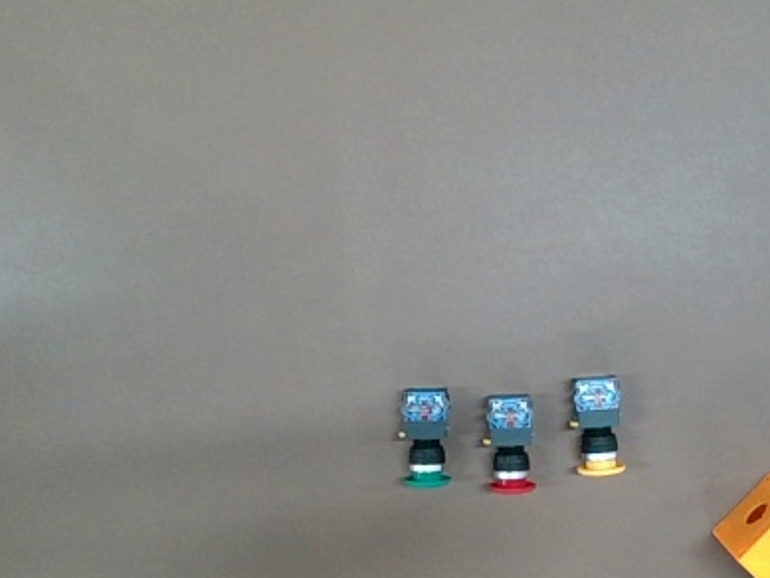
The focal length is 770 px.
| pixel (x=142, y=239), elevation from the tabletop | 0.0 cm. |
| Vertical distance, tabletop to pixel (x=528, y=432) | 2.2 cm. |
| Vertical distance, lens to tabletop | 62.5 cm. |
